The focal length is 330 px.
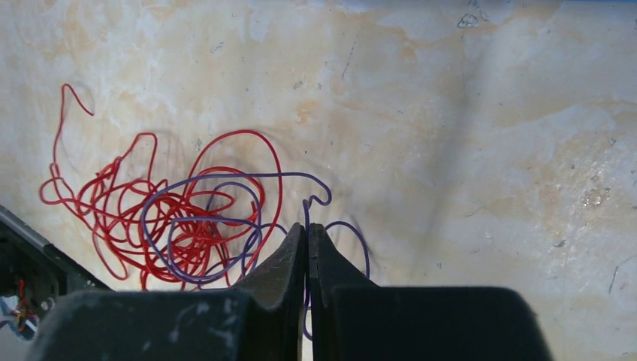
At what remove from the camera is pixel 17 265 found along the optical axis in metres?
0.353

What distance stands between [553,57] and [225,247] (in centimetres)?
20.5

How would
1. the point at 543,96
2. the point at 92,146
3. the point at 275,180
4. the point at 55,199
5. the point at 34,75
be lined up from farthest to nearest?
the point at 55,199 → the point at 34,75 → the point at 92,146 → the point at 275,180 → the point at 543,96

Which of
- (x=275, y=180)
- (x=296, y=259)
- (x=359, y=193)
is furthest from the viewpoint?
(x=275, y=180)

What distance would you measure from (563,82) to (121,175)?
0.963 feet

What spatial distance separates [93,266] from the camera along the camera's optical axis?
308mm

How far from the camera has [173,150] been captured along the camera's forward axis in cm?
23.0

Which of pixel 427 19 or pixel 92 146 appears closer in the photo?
pixel 427 19

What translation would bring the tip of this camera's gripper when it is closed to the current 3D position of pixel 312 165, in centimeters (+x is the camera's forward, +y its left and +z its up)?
(3.3, -0.1, 3.0)

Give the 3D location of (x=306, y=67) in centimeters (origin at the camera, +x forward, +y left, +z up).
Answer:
(17.3, 0.6, 6.2)

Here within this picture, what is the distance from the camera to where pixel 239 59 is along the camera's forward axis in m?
0.192

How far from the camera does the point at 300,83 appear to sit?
0.580 ft

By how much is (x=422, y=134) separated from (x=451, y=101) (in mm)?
19

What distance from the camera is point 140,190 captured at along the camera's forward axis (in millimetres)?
255

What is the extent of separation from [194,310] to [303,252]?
76 millimetres

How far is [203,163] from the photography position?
219 mm

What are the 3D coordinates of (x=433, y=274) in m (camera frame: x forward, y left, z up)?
(0.161, -0.057, -0.045)

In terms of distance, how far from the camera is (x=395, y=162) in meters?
0.160

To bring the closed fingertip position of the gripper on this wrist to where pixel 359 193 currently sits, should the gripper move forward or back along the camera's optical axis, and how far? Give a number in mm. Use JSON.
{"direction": "forward", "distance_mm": 23}

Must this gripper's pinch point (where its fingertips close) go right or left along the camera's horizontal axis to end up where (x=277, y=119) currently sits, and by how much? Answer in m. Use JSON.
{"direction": "left", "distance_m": 0.020}

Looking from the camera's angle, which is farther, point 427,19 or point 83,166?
point 83,166

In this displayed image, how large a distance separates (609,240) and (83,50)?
1.174ft

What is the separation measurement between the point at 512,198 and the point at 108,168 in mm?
291

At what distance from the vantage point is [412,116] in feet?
0.502

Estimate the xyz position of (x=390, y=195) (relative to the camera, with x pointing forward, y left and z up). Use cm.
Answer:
(16.4, -3.6, -0.7)

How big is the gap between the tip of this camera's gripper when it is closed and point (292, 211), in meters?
0.045

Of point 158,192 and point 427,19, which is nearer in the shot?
point 427,19
